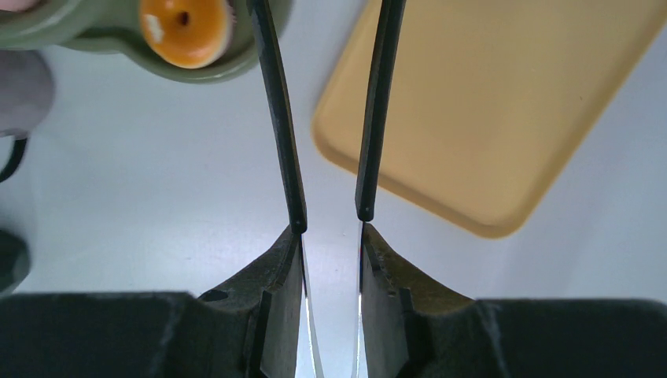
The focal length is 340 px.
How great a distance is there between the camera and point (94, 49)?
27.8 cm

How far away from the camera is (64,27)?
0.163 m

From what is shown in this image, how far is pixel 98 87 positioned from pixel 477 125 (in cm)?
33.8

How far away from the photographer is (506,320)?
0.033 m

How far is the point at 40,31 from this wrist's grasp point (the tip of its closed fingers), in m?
0.168

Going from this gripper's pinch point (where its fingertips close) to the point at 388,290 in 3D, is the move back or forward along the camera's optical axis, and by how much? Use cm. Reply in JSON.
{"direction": "back", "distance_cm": 7.3}

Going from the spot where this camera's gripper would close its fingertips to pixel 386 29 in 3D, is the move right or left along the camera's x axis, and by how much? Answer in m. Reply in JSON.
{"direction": "right", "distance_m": 0.019}

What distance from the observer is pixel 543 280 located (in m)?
0.351

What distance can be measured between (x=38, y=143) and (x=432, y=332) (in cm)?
39.3

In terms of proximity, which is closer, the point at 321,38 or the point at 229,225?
the point at 321,38

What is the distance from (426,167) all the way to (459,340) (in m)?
0.286

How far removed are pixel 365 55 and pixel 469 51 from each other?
8.9cm

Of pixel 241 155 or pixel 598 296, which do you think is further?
pixel 598 296

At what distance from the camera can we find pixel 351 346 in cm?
37.1

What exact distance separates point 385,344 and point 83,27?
203 millimetres

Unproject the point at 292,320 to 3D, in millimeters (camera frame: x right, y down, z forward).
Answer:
(-12, 37, 95)

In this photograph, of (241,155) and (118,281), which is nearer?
(241,155)

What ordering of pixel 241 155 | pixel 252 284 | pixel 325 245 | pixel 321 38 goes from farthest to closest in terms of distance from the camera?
pixel 325 245
pixel 241 155
pixel 321 38
pixel 252 284

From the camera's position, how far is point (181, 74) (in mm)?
279

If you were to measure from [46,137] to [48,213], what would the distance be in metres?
0.075

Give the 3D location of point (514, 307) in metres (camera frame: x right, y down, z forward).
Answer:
(0.018, 0.012, 0.034)

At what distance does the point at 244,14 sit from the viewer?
267 millimetres

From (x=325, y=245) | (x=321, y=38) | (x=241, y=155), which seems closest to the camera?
(x=321, y=38)

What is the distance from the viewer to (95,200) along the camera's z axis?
1.060ft

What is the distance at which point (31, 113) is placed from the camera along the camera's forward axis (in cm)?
27.9

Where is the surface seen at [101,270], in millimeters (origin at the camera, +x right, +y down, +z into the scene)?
(-241, 83, 343)

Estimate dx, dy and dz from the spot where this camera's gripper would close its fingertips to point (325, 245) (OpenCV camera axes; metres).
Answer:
(-0.010, 0.039, 0.188)
